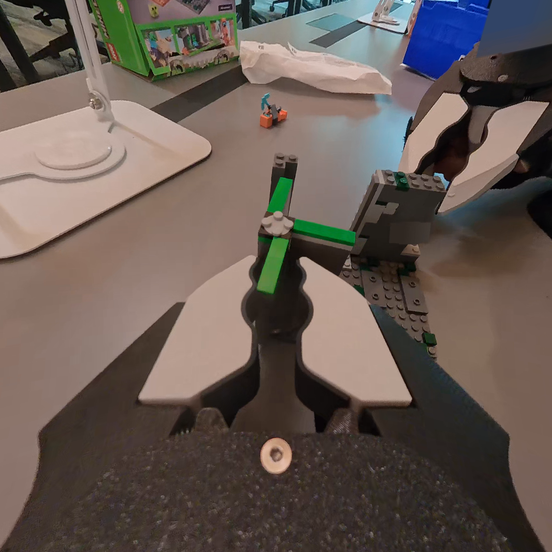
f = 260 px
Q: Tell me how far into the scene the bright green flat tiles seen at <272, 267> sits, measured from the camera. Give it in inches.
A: ~4in
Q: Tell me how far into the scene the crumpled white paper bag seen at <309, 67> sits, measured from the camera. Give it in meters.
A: ~0.40m
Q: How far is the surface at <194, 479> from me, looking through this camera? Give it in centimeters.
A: ~5cm
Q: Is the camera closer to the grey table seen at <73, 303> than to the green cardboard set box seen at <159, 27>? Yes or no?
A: yes
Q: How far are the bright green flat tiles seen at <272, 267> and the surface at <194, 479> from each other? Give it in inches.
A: ~3in
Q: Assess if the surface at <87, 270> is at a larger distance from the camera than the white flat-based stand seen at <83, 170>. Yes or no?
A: no
